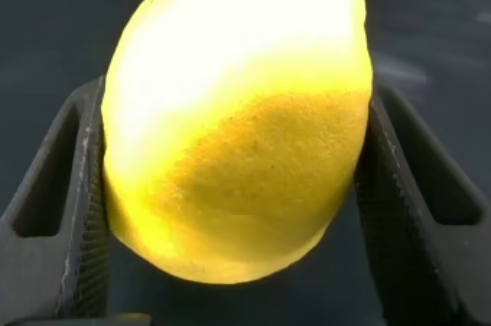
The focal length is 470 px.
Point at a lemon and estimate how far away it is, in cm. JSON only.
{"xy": [239, 78], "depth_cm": 7.8}
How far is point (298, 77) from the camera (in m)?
0.080
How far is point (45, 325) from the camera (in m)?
0.061
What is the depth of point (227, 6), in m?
0.082
